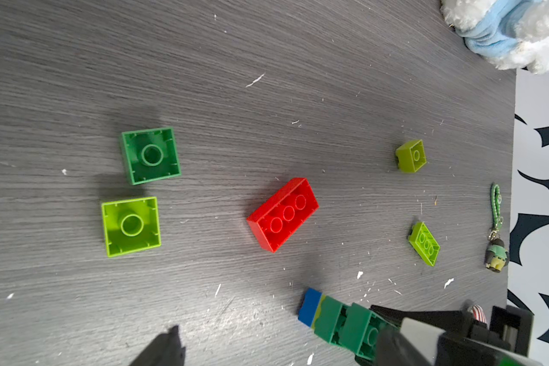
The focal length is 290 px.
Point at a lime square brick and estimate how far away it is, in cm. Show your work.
Pixel: (129, 216)
Edge pixels: (128, 200), (134, 251)
Apparent size = √((134 − 128)² + (251 − 200)²) = 51 px
Real size ≈ 3.2 cm
Depth = focal length × real size ÷ apparent size = 290 × 3.2 ÷ 51 = 18.2 cm
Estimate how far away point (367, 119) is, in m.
0.348
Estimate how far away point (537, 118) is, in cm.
66.3
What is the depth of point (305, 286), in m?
0.299
